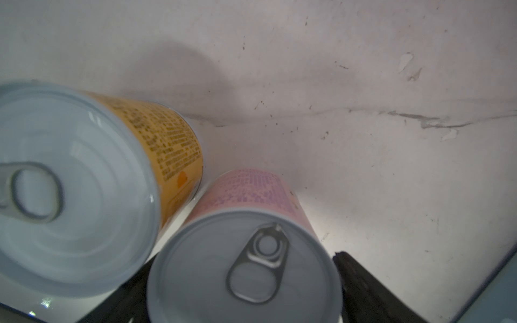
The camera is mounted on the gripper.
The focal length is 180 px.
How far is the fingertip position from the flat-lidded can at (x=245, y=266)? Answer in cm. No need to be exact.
That's about 3 cm.
